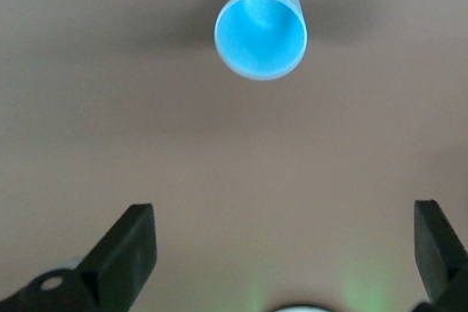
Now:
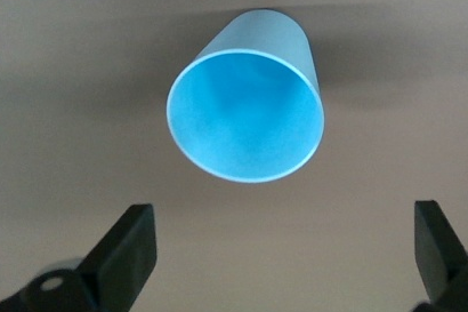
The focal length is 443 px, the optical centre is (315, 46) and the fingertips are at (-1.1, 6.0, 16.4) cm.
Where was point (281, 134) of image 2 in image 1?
[281, 53]
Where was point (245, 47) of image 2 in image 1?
out of view
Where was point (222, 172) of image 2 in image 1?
[245, 73]
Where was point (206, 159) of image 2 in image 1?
[235, 66]
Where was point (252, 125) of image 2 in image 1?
[262, 51]
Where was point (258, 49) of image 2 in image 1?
out of view
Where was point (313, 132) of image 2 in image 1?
[301, 51]
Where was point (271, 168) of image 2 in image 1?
[274, 72]
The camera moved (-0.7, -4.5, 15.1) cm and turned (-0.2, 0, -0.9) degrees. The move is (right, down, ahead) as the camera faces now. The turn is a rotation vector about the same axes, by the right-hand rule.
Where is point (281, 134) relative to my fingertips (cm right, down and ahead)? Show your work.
In image 1: (281, 53)
Lens distortion: small
With the camera's turn undone = (281, 53) rotated by (0.2, 0, 0.9) degrees = (281, 51)
Shift in y = 51 - 134 = -83 px
Pixels from centre = 51 - 46 = 5 px
Depth = (focal length * move down - pixels from centre * move ahead) / shift = (443 * (-4.5) - 5 * 15.1) / (-83) = (-1993.5 - 75.5) / (-83) = -2069 / (-83) = 24.9 cm
Right of the camera = (x - centre x) * depth / focal length = (281 - 315) * 24.9 / 443 = -1.9 cm
Down from the camera = (y - centre y) * depth / focal length = (134 - 46) * 24.9 / 443 = 4.9 cm
From the fingertips = (right, down, depth) - fingertips = (-1.9, 4.9, 24.9) - (-1.1, 6.0, 16.4) = (-0.8, -1.1, 8.5) cm
Between the fingers? no
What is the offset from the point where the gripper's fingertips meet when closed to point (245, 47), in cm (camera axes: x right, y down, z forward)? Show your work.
In image 1: out of view, so can't triangulate
Depth by eye ~ 20.5 cm
Right of the camera = (x - centre x) * depth / focal length = (245 - 315) * 20.5 / 443 = -3.2 cm
Down from the camera = (y - centre y) * depth / focal length = (47 - 46) * 20.5 / 443 = 0.0 cm
From the fingertips = (right, down, depth) - fingertips = (-3.2, 0.0, 20.5) - (-1.1, 6.0, 16.4) = (-2.1, -6.0, 4.1) cm
Between the fingers? no
